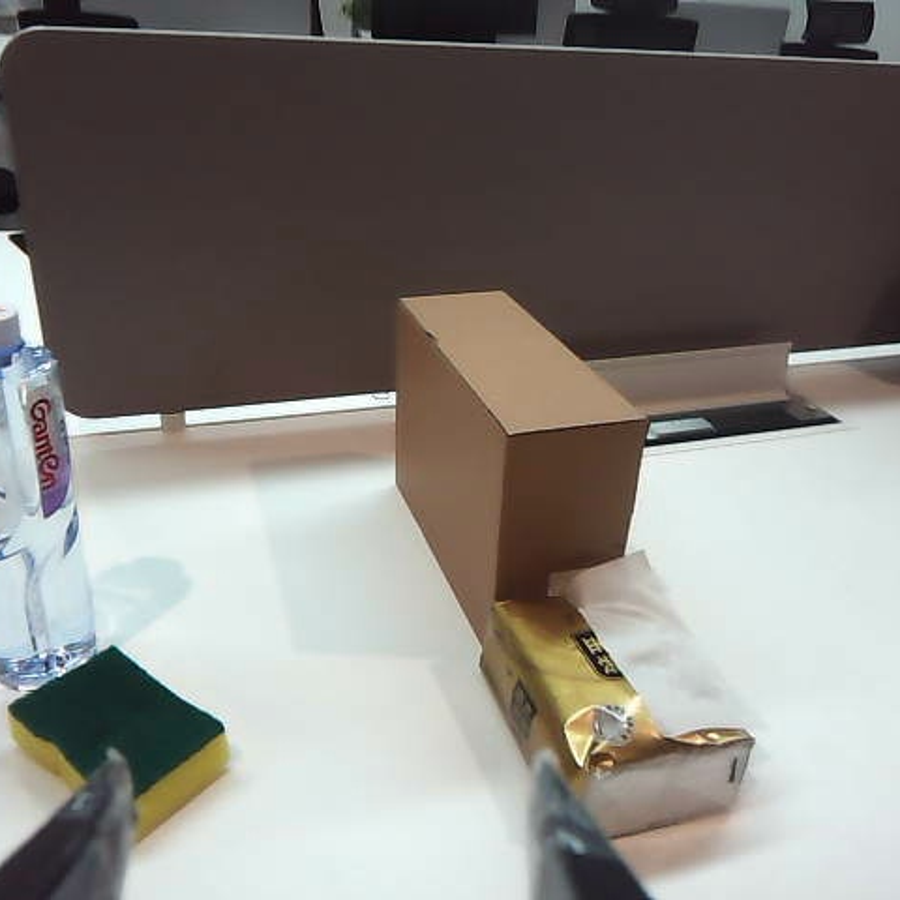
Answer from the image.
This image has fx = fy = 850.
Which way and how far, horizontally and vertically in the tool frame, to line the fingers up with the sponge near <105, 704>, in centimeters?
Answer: Aligning the claw with the sponge near <105, 704> in the end effector's frame takes 16.4 cm to the left and 27.5 cm down.
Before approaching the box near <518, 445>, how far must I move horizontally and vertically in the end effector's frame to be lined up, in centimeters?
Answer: The sideways and vertical offset from the gripper's axis to the box near <518, 445> is 6.7 cm to the right and 15.3 cm down.
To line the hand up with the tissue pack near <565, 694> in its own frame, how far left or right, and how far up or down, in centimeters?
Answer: You'd move 9.0 cm to the right and 26.1 cm down.
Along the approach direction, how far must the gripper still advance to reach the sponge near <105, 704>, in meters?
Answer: Around 0.283 m to go.
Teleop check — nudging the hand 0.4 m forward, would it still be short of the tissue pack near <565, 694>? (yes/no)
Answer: No
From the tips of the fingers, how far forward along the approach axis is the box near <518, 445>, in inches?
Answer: Approximately 14.3 in.
